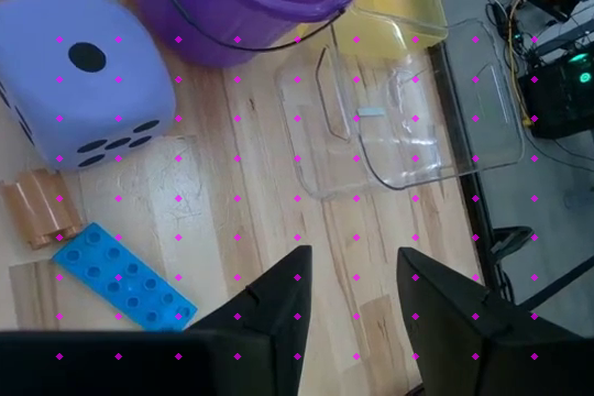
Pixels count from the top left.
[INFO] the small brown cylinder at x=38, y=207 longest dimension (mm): 45
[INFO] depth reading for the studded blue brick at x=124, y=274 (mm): 245
